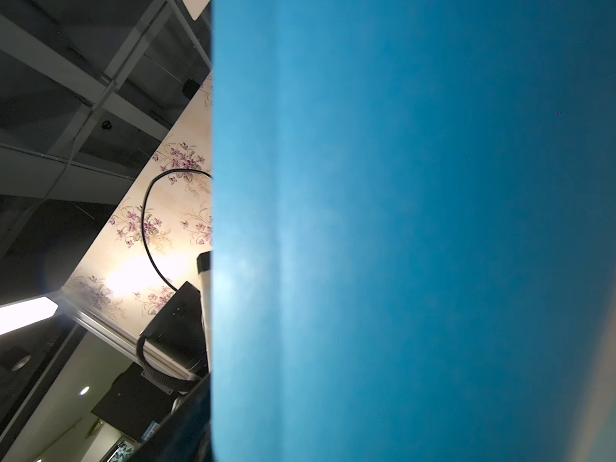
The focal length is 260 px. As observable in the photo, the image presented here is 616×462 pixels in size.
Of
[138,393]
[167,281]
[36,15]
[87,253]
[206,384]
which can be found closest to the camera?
[206,384]

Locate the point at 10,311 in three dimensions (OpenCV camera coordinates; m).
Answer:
(-0.626, 0.158, 0.577)

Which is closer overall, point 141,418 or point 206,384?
point 206,384

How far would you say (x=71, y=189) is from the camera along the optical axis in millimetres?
2445

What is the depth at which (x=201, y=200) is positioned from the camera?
773 mm

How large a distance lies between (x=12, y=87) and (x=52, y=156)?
19.95 inches

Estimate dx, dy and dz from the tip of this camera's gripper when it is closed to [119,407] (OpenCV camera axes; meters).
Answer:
(-0.556, 0.431, 0.691)

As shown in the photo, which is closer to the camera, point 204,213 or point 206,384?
point 206,384

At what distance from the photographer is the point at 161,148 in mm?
762

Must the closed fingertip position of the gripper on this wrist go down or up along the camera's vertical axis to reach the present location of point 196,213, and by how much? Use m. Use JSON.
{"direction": "up", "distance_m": 0.097}

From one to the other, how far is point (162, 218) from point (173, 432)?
801 millimetres

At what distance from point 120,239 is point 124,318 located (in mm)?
213

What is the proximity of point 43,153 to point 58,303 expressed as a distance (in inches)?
84.25

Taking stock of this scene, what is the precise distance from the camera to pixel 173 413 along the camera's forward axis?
74 mm

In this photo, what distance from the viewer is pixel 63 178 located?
2319mm

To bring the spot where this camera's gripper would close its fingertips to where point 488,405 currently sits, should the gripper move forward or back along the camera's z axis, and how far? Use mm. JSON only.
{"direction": "back", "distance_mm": 45}

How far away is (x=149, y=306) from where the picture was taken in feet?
2.531

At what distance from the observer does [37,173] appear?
2.095 meters

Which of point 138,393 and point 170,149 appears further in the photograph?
point 138,393

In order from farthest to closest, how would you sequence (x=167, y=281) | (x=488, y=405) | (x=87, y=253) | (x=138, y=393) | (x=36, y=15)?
(x=36, y=15) > (x=138, y=393) > (x=87, y=253) > (x=167, y=281) > (x=488, y=405)

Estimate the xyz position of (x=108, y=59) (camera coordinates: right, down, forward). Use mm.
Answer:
(-1574, -1268, 2109)

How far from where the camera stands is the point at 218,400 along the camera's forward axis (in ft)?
0.192

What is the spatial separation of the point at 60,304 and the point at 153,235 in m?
0.269

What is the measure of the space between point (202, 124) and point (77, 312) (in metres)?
0.592

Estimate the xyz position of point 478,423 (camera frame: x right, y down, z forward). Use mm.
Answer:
(35, 37, 52)

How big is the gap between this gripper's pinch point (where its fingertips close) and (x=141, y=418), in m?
0.983

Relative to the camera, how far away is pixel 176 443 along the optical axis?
72mm
